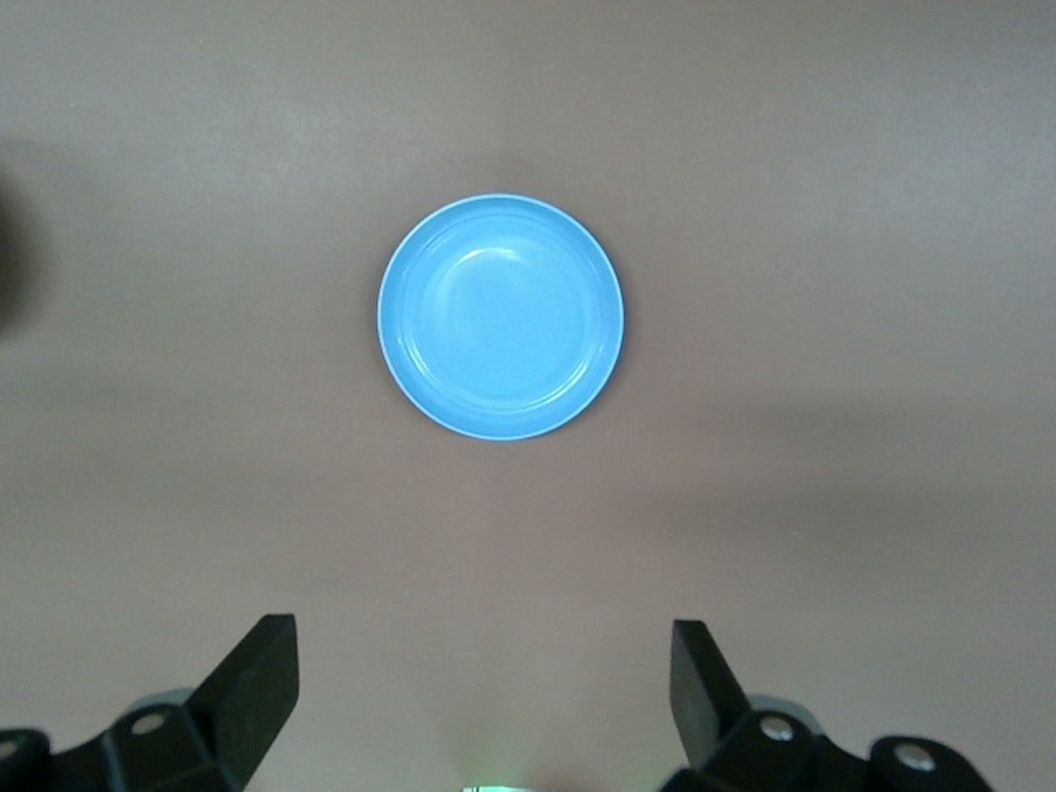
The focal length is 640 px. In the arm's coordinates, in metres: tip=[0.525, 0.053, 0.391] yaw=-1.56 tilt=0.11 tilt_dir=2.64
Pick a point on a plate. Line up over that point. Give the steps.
Plate: pixel (500, 304)
Spot straight below the gripper: (538, 374)
Gap right in the picture ≈ -0.031 m
Gap up in the picture ≈ 0.059 m
Picture right, in the arm's axes = (cos(yaw), sin(yaw)) = (cos(-1.56), sin(-1.56)) = (0.011, -1.000)
Picture up, in the arm's axes = (-sin(yaw), cos(yaw)) = (1.000, 0.011)
Move = gap right * picture right + gap up * picture up = -0.031 * (0.011, -1.000) + 0.059 * (1.000, 0.011) = (0.059, 0.032) m
Target = tip + move = (0.525, 0.053) + (0.059, 0.032) = (0.584, 0.085) m
Distance to move = sqrt(0.059^2 + 0.032^2) = 0.067 m
Lined up already (within 0.02 m)? 0.067 >= 0.02, so no
